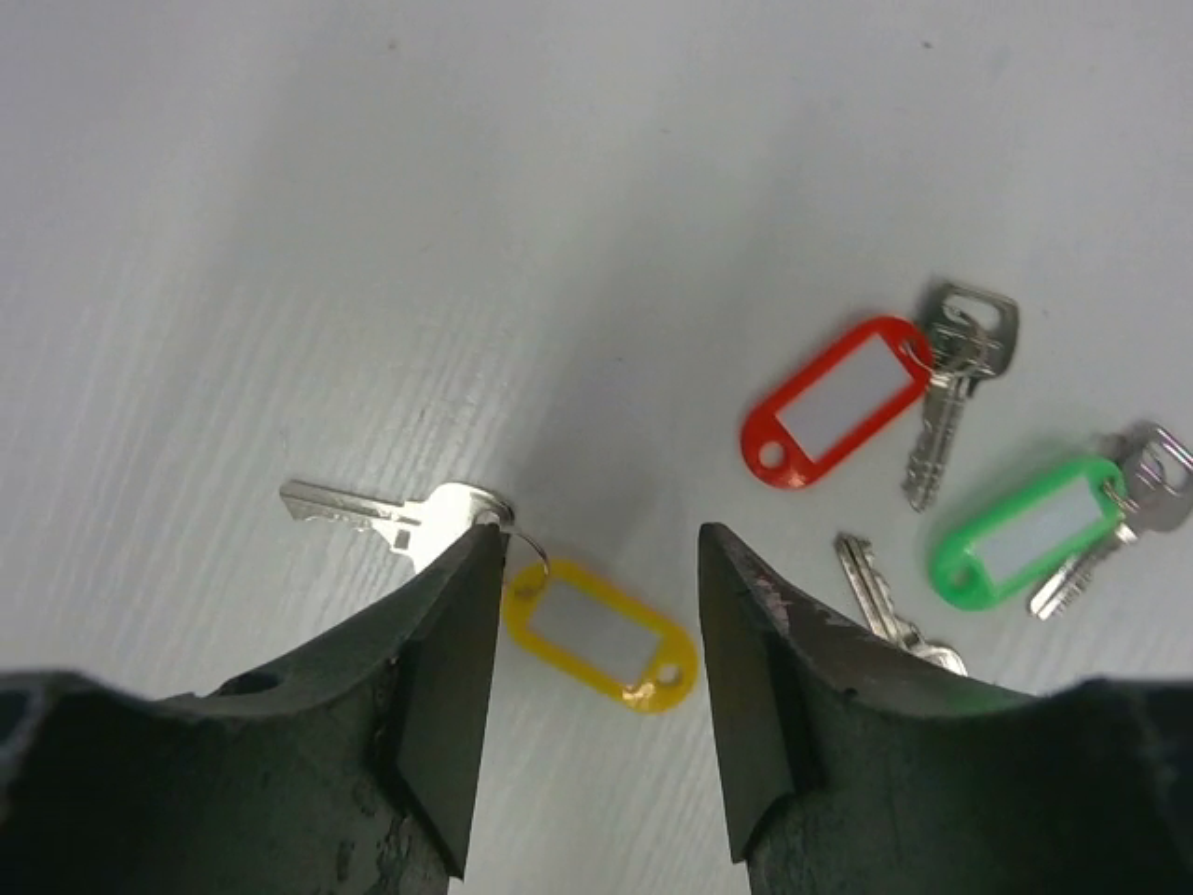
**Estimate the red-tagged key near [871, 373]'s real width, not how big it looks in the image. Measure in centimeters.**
The red-tagged key near [871, 373]: about 2.1 cm.

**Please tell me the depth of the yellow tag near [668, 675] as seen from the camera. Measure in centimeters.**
I'd estimate 16.8 cm.

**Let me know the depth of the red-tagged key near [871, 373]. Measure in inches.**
Around 6.5 in.

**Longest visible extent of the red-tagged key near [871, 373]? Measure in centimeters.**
I'd put the red-tagged key near [871, 373] at 4.9 cm.

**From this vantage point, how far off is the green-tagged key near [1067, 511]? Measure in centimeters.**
16.5 cm, roughly.

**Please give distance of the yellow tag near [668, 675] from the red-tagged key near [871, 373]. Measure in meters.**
Around 0.083 m.

